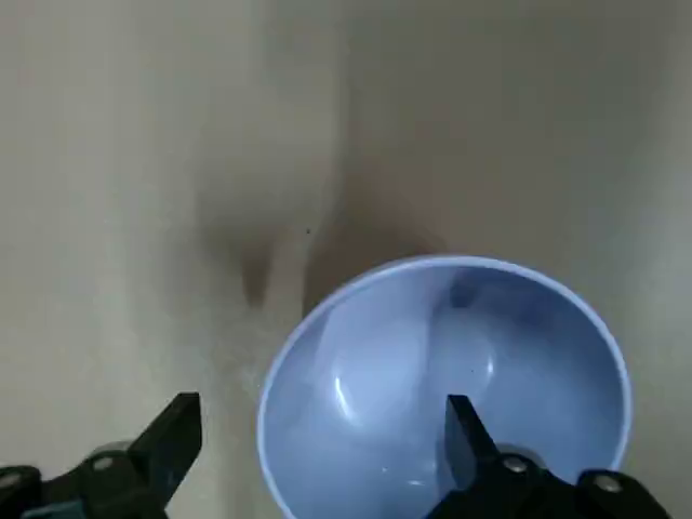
### Estimate how far from the lens the purple bowl seen at column 369, row 345 is. Answer in cm.
around 18.9 centimetres

### Estimate the distance between the camera and pixel column 172, row 314. Answer in cm.
around 19.3 centimetres

### Quick check: how far is pixel column 519, row 69 from the purple bowl seen at column 369, row 345, in cm?
around 13.2 centimetres

### Give the depth of pixel column 278, row 157 relative to the camera. Answer in cm.
around 17.6 centimetres

### Depth check: is pixel column 87, row 357 in front of pixel column 612, row 411 from the camera's point of view? Reply YES or NO.
NO

### Compute the norm of the vector from pixel column 329, row 309 to pixel column 87, row 357. Answer in cm.
around 12.4 centimetres

### Determine whether pixel column 519, row 69 is positioned at a distance of less than 30 centimetres from the camera. Reply YES or NO.
YES

### Compute the depth of pixel column 147, row 144 in camera coordinates. Answer in cm.
around 17.4 centimetres

